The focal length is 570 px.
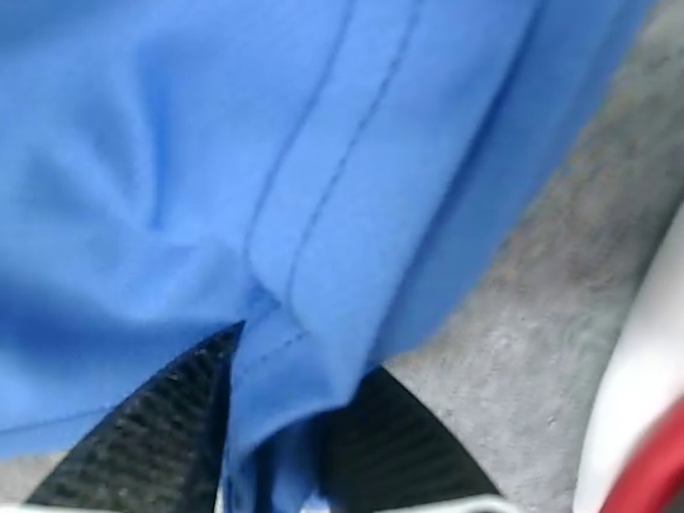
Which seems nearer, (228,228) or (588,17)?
(588,17)

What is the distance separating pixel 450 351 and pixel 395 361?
0.013 meters

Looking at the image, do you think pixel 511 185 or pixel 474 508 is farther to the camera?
pixel 511 185

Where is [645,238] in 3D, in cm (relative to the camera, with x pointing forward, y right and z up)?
(11.1, 5.6, 0.3)

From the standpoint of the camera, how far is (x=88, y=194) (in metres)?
0.108

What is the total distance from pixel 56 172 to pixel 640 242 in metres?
0.110

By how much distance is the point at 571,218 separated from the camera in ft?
0.353

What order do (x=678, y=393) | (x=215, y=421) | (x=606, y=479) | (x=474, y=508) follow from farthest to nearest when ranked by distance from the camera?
(x=606, y=479), (x=678, y=393), (x=215, y=421), (x=474, y=508)

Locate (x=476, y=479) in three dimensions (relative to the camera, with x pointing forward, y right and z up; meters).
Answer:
(0.087, 0.020, -0.033)

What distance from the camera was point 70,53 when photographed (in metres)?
0.093

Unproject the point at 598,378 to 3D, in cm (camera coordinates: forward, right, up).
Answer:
(13.3, 5.8, -2.7)

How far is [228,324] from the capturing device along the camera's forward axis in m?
0.123

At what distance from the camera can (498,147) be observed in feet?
0.320

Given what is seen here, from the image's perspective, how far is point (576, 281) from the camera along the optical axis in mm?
117

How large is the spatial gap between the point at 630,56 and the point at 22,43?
3.75 inches

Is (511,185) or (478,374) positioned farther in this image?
(478,374)

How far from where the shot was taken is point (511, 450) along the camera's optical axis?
14.9 centimetres

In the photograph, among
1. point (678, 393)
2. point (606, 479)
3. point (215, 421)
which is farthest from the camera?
point (606, 479)

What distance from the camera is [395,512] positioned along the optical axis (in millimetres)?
77

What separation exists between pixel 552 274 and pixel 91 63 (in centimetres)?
9.2

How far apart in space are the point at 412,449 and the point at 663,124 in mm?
66

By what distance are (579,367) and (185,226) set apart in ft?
0.300

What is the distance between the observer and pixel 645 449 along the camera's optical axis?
0.420ft
